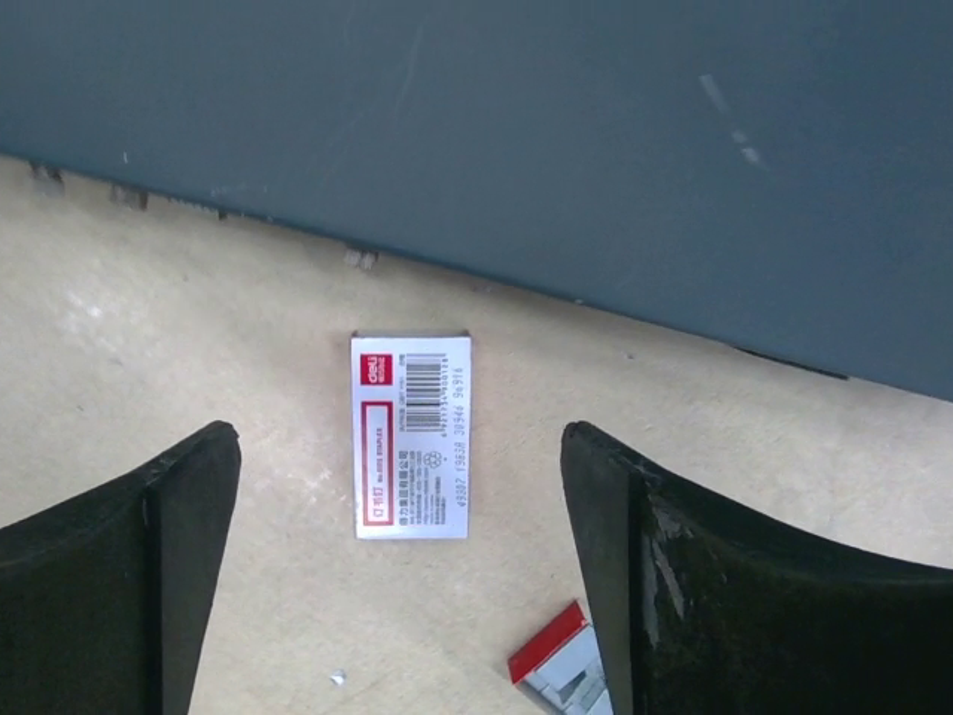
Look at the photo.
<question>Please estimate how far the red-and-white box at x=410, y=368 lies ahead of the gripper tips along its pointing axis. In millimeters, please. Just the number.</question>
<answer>45</answer>
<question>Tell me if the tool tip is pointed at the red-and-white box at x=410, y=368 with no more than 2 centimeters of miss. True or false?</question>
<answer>False.</answer>
